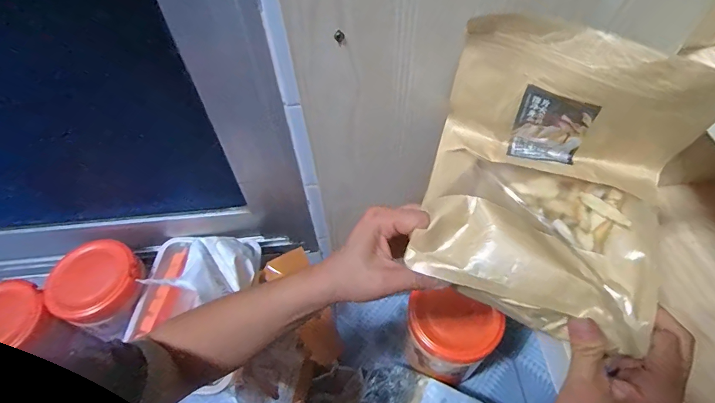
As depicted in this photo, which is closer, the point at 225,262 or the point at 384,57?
the point at 384,57

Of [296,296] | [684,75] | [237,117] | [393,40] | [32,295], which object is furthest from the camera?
[32,295]

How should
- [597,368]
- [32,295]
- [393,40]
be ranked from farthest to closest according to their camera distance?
1. [32,295]
2. [393,40]
3. [597,368]

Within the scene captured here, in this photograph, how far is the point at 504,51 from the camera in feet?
0.999

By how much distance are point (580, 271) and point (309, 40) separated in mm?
258

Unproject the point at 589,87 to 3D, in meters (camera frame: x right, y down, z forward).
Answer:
(0.161, -0.079, 0.278)

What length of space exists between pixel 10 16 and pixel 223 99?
0.226 metres

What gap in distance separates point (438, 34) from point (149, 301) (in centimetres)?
57.8

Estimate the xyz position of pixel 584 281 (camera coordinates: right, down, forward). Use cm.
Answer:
(15.5, 5.4, 27.2)

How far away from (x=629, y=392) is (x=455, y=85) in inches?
10.09

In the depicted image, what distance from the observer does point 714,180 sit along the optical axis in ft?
1.733

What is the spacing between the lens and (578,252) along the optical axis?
0.975 ft

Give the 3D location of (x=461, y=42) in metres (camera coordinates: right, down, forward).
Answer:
(0.083, -0.126, 0.316)

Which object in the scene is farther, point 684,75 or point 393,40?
point 393,40

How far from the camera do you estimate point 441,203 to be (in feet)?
1.024

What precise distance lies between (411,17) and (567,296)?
0.229m

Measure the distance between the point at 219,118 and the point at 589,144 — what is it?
42.1 centimetres

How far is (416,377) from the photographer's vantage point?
621 millimetres

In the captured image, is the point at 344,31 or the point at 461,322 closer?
the point at 344,31

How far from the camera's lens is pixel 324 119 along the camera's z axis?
373 millimetres

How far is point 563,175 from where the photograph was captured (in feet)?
1.093

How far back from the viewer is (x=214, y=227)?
69.3 centimetres

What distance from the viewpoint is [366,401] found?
613mm
